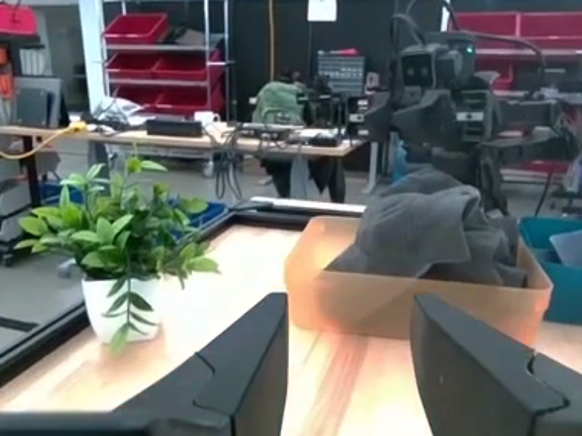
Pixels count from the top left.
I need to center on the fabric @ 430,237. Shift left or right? right
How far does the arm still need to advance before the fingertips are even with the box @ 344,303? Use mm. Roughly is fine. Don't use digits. three hundred thirty-six millimetres
